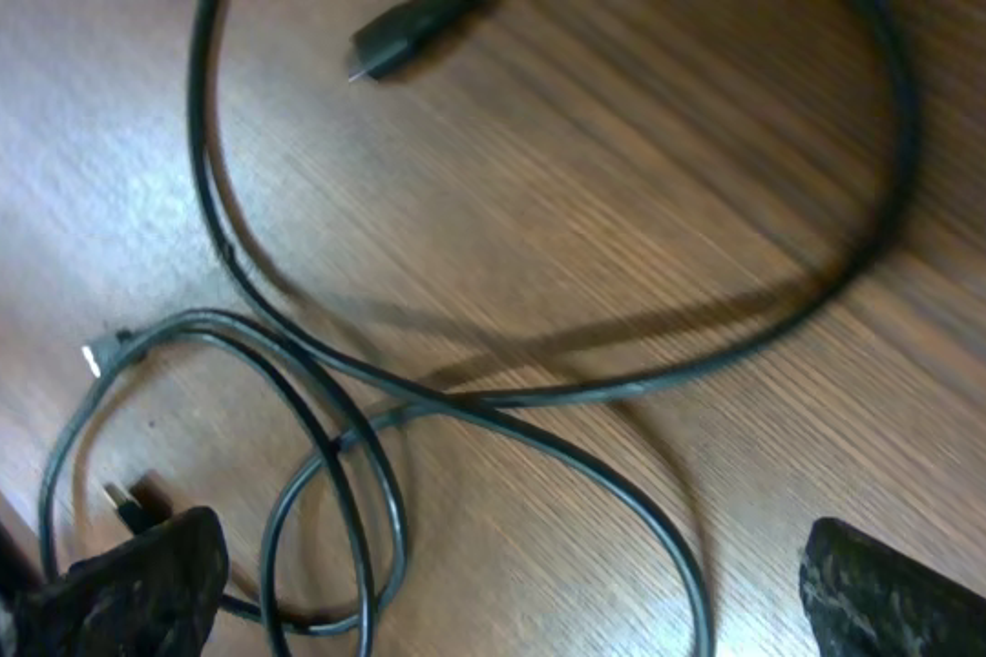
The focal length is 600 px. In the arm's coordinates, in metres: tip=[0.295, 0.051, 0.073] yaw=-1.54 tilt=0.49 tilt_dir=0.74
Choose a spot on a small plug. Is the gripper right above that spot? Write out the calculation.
Small plug: pixel (391, 39)
Where the gripper would land: (614, 427)
Offset right in the picture ≈ -0.072 m
Offset up in the picture ≈ 0.120 m
Picture right, in the arm's axes = (cos(yaw), sin(yaw)) = (cos(-1.54), sin(-1.54)) = (0.031, -1.000)
Picture up, in the arm's axes = (-sin(yaw), cos(yaw)) = (1.000, 0.031)
Move = offset right × picture right + offset up × picture up = -0.072 × (0.031, -1.000) + 0.120 × (1.000, 0.031) = (0.118, 0.076) m
New position = tip + move = (0.295, 0.051) + (0.118, 0.076) = (0.413, 0.127) m
Length of the move = √(0.118² + 0.076²) = 0.140 m
Lined up (within 0.02 m)? 0.140 ≥ 0.02, so no
